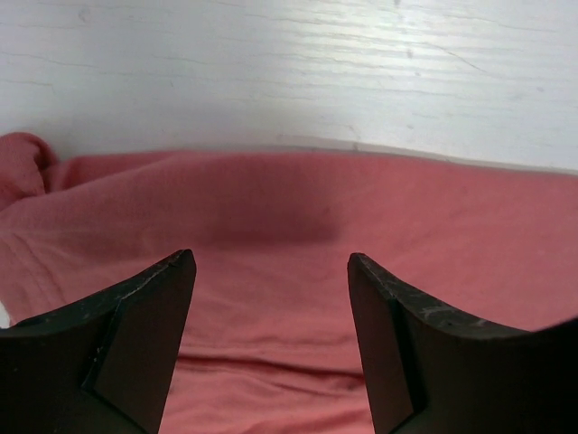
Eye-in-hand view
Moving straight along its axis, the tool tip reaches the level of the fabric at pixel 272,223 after 1.8 centimetres.
